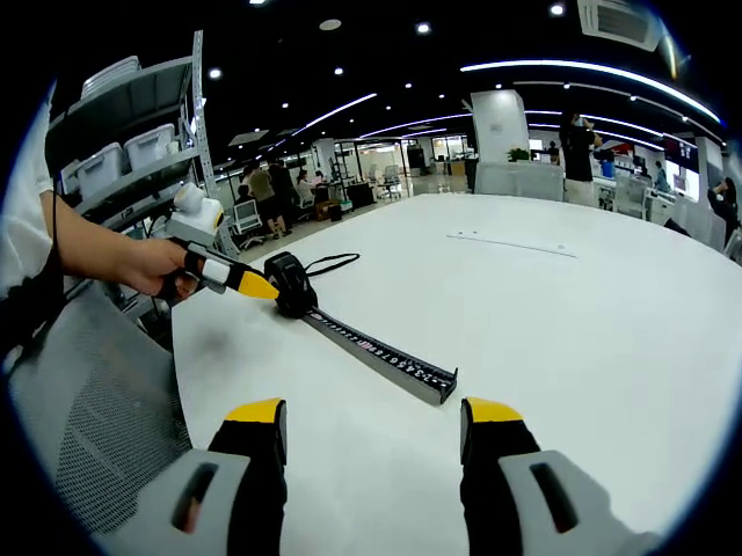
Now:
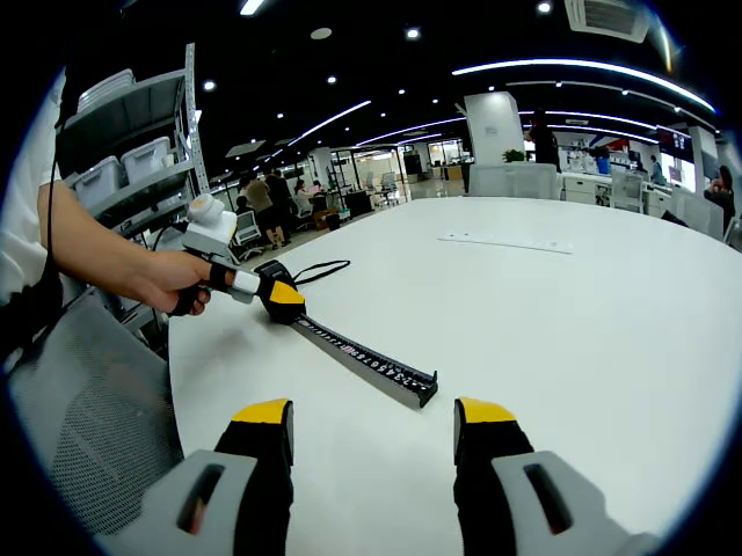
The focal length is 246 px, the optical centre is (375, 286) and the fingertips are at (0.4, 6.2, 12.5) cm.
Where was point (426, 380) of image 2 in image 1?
[446, 377]
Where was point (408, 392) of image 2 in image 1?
[429, 388]
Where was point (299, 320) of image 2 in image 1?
[311, 313]
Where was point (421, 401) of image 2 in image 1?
[442, 398]
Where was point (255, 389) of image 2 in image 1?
[265, 382]
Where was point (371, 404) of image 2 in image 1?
[388, 400]
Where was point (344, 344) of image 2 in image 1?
[361, 339]
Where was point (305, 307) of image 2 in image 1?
[317, 300]
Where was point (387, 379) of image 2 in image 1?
[407, 375]
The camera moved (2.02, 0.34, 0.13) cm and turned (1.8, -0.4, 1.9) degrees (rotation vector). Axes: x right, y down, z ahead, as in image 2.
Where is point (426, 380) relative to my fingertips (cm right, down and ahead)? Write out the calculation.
Match in image 1: (446, 377)
Lens distortion: too large to triangulate
Depth ≈ 18.2 cm
Right of the camera ≈ 4.1 cm
Down from the camera ≈ 7.4 cm
From the fingertips = (right, down, depth) - fingertips = (4.1, 7.4, 18.2) - (0.4, 6.2, 12.5) = (3.7, 1.2, 5.7) cm
Between the fingers? no
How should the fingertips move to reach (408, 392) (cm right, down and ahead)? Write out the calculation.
Match in image 1: (429, 388)
Lens distortion: too large to triangulate
Depth ≈ 18.1 cm
Right of the camera ≈ 2.7 cm
Down from the camera ≈ 8.4 cm
From the fingertips = (right, down, depth) - fingertips = (2.7, 8.4, 18.1) - (0.4, 6.2, 12.5) = (2.3, 2.2, 5.6) cm
Between the fingers? no
